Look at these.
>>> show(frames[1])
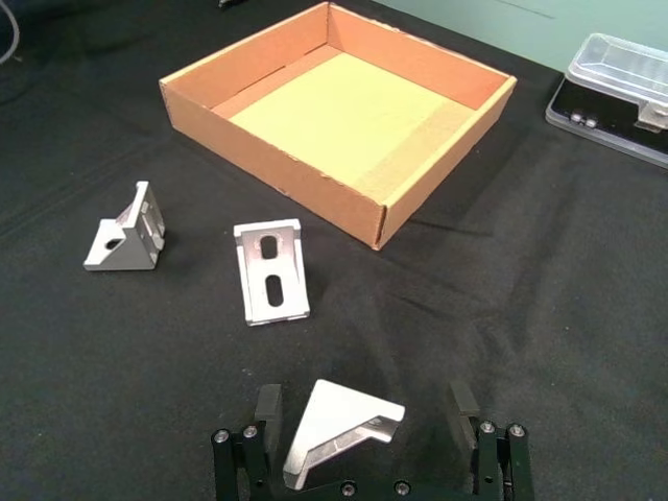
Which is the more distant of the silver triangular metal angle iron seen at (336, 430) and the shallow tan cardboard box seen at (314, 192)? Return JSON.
{"answer": "shallow tan cardboard box"}
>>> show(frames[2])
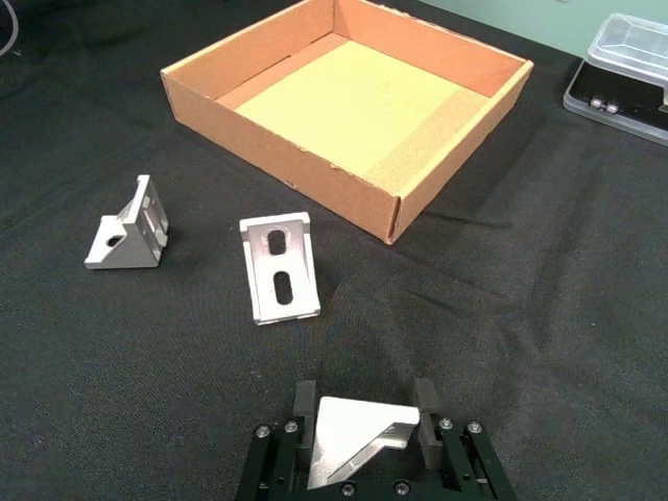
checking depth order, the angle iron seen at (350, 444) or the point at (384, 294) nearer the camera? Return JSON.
{"answer": "angle iron seen at (350, 444)"}
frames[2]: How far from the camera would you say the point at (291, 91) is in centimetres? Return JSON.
{"answer_cm": 34.7}
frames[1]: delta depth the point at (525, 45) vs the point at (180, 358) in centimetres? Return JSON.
{"answer_cm": 46.7}
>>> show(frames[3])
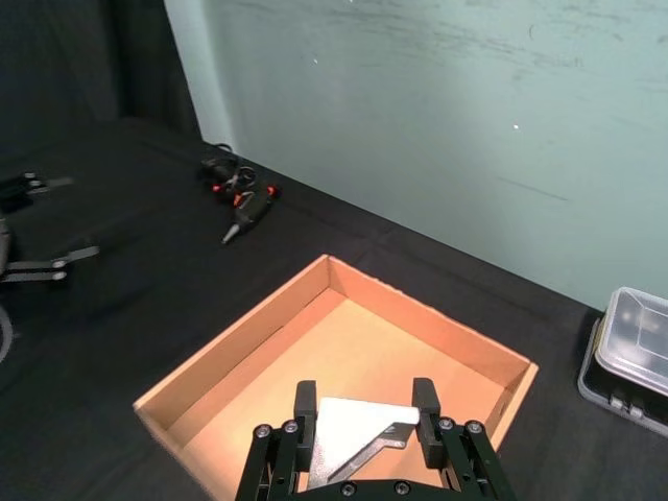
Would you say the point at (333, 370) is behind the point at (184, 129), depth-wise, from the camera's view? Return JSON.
{"answer": false}
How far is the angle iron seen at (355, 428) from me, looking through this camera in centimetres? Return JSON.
{"answer_cm": 14.5}
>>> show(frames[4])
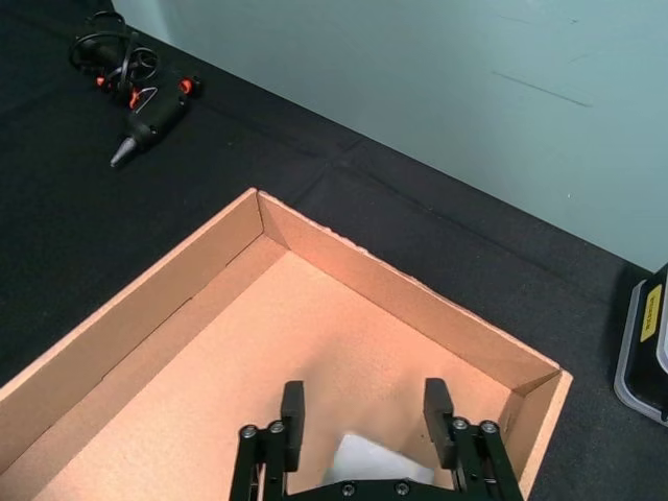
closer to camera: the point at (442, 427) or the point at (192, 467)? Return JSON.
{"answer": "point at (442, 427)"}
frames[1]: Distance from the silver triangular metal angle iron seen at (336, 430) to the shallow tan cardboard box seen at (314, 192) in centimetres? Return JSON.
{"answer_cm": 15.2}
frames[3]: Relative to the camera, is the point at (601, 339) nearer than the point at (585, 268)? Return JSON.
{"answer": true}
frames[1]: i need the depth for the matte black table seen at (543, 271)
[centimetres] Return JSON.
{"answer_cm": 26.7}
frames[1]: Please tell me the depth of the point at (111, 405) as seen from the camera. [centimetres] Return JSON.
{"answer_cm": 19.7}
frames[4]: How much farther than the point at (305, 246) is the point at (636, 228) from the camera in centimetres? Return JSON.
{"answer_cm": 28.0}
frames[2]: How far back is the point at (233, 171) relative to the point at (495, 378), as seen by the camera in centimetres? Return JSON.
{"answer_cm": 8.1}
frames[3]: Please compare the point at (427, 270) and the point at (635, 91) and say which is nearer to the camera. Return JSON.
{"answer": "point at (427, 270)"}
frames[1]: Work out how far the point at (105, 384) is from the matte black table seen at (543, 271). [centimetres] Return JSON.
{"answer_cm": 26.4}
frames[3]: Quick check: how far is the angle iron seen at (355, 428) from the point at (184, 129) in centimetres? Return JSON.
{"answer_cm": 94.5}
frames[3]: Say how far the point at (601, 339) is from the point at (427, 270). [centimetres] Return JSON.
{"answer_cm": 16.9}
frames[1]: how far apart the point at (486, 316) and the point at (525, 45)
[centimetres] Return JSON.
{"answer_cm": 62.6}
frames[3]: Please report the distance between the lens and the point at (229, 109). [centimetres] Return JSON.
{"answer_cm": 105.4}
